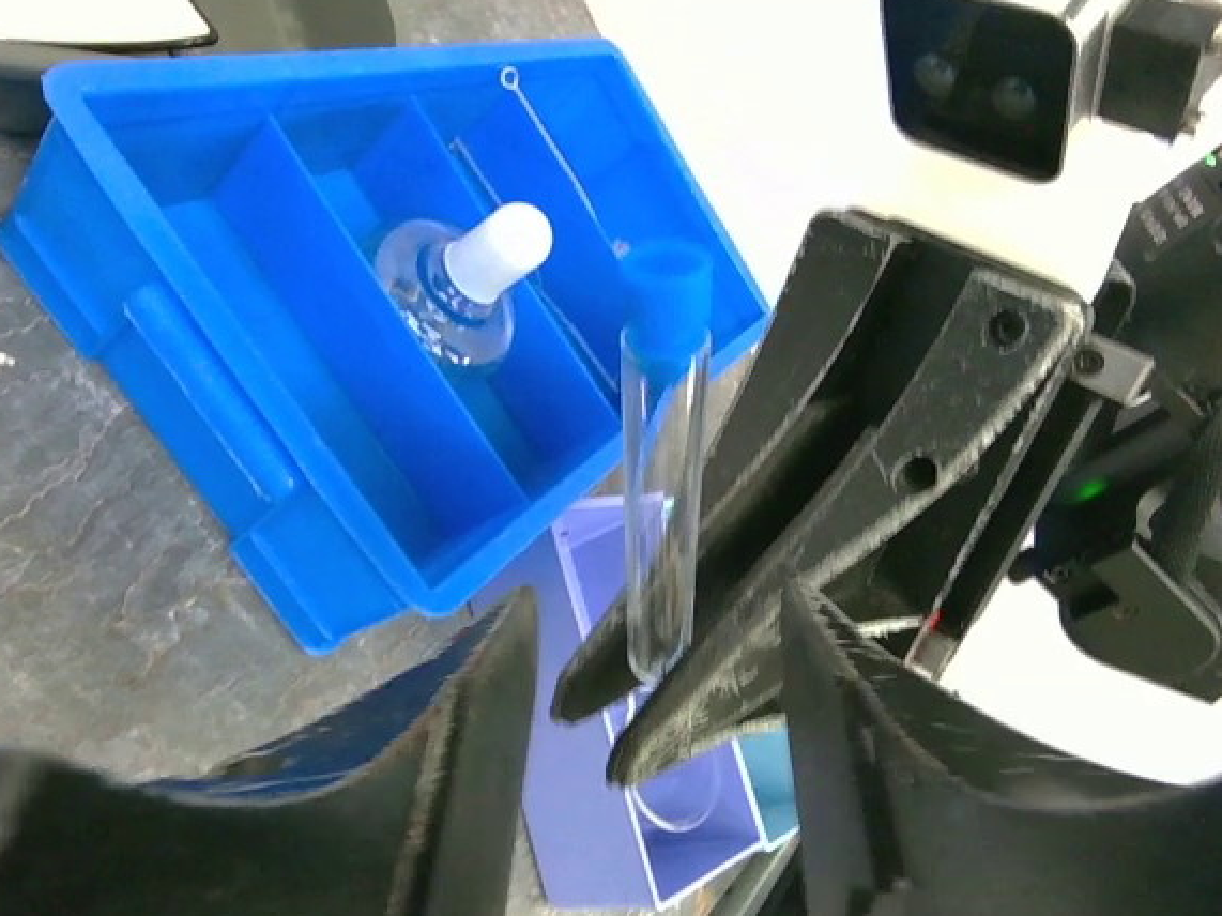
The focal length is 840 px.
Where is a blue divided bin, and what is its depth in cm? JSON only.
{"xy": [208, 206], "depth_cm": 34.9}
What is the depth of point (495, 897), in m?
0.111
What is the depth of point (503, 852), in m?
0.116
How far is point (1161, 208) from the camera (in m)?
0.214
